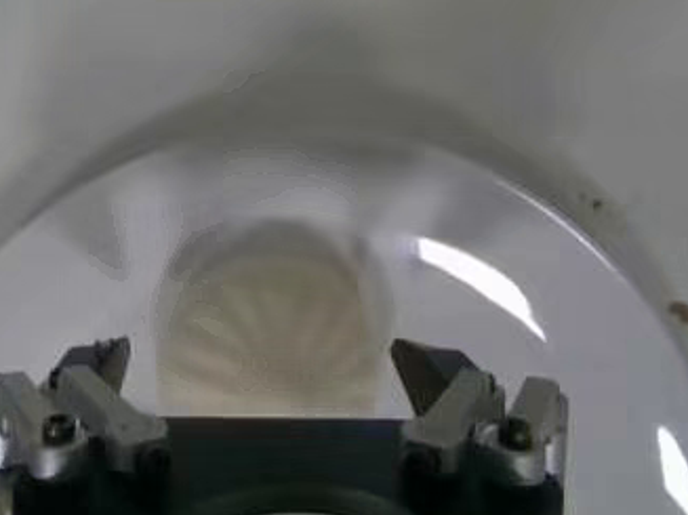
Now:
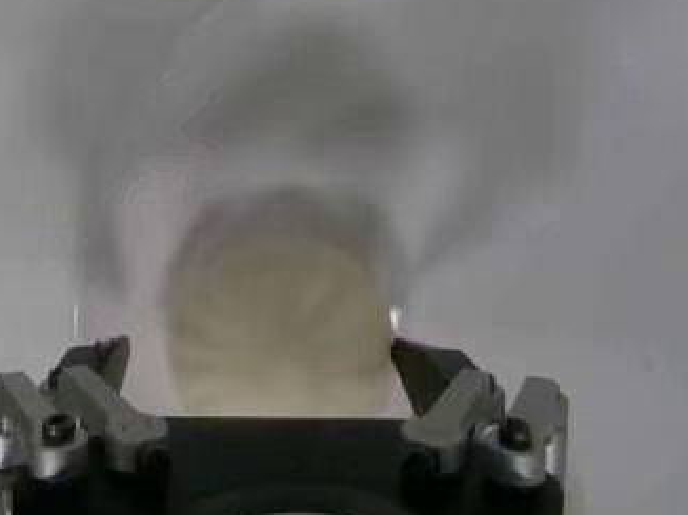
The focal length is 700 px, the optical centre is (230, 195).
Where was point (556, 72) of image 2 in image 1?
[359, 304]
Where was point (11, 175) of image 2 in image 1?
out of view
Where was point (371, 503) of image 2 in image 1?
on the gripper
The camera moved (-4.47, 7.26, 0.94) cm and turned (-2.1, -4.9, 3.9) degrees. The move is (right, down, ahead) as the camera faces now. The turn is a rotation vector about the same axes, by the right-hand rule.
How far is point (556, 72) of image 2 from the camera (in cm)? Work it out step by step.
Same point in image 1: (359, 304)
Lens distortion: small
Without the rotation = (359, 304) rotated by (2.1, 4.9, -3.9) degrees = (428, 269)
Shift in y = 269 − 72 = 197 px
Pixels from centre = 269 − 195 = 74 px
Depth = (focal length × move down − pixels from centre × move ahead) ÷ shift = (700 × 7.26 − 74 × 0.94) ÷ 197 = (5082 − 69.56) ÷ 197 = 5012.44 ÷ 197 = 25.4 cm
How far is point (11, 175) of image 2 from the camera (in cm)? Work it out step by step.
Same point in image 1: out of view, so can't triangulate
Depth ≈ 27.0 cm
